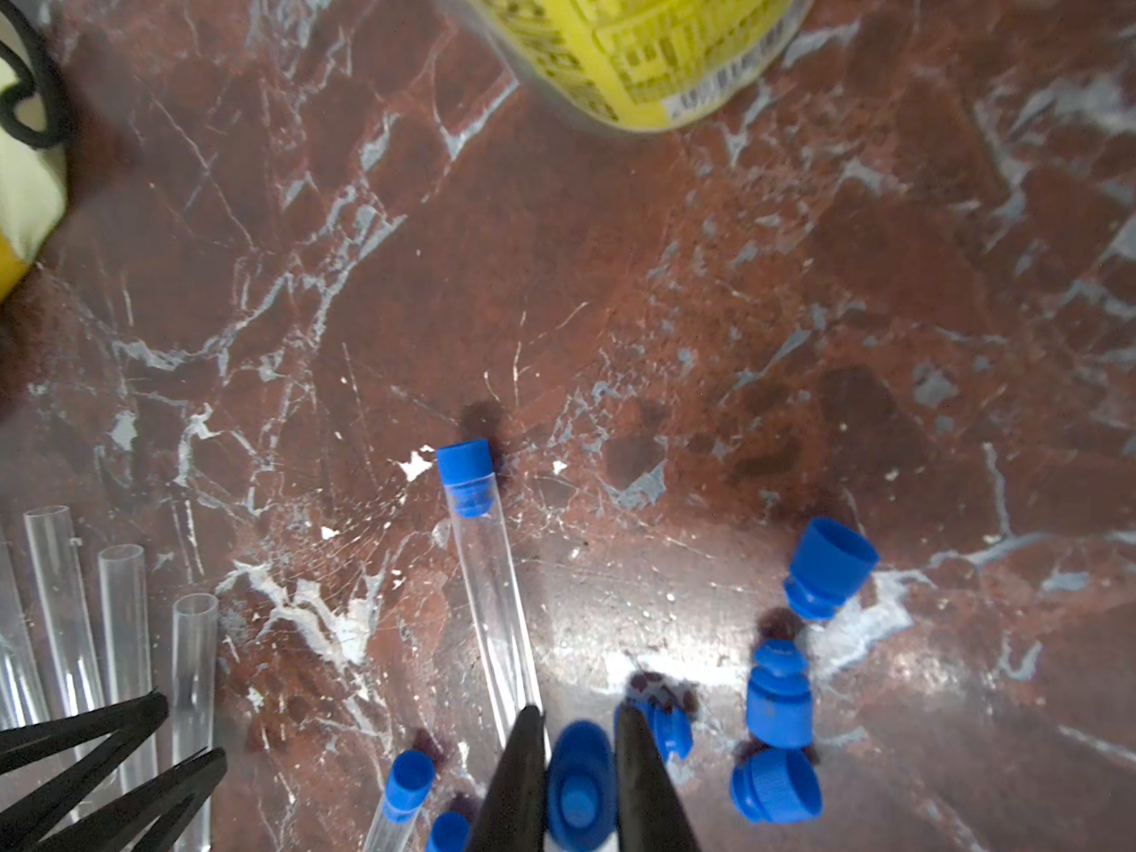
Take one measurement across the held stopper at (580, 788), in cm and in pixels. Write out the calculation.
Physical size ~ 1.1 cm
Edge pixels: (548, 788), (616, 788)
Size in pixels = 616 - 548 = 68 px
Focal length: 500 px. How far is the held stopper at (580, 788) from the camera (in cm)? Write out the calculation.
Distance = focal length * physical size / size in pixels = 500 * 1.1 / 68 = 8.1 cm
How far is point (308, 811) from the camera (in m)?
0.219
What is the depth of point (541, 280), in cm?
13.8
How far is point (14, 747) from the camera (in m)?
0.193
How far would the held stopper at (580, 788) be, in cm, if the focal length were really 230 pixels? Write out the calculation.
Distance = focal length * physical size / size in pixels = 230 * 1.1 / 68 = 3.7 cm
